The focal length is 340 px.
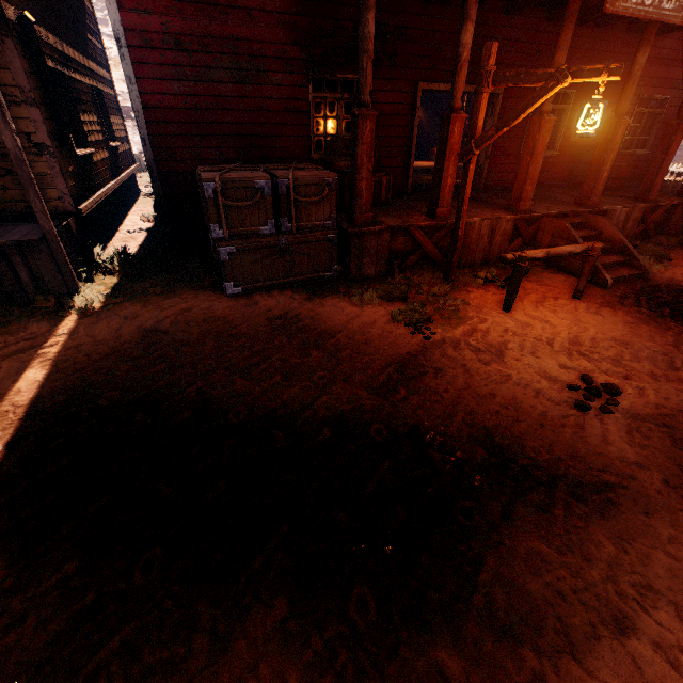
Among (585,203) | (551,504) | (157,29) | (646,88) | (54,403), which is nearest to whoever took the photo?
(551,504)

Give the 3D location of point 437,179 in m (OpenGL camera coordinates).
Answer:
(1.72, 2.91, -6.16)

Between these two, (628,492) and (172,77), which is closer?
(628,492)

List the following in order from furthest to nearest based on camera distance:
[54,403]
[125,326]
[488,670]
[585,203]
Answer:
1. [585,203]
2. [125,326]
3. [54,403]
4. [488,670]

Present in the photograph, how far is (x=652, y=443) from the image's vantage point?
3137 millimetres

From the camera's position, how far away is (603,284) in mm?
6219

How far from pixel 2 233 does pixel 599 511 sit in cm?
808

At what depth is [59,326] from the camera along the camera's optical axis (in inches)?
189

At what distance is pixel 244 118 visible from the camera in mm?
6863

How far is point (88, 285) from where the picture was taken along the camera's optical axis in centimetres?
578

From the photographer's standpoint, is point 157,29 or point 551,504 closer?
point 551,504

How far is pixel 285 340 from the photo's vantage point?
180 inches

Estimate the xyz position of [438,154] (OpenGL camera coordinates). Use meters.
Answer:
(1.70, 3.29, -6.01)

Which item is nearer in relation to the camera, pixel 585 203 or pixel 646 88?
pixel 585 203

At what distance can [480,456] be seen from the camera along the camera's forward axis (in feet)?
9.71

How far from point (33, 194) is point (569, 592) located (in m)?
7.29

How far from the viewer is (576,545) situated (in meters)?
2.34

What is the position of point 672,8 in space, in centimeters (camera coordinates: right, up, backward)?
(531, 535, -548)

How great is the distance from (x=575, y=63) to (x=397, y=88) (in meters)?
5.16

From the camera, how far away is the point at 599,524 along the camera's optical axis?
8.16ft

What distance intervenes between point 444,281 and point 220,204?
3.94 meters

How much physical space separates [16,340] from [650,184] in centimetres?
1271

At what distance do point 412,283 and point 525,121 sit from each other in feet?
21.9
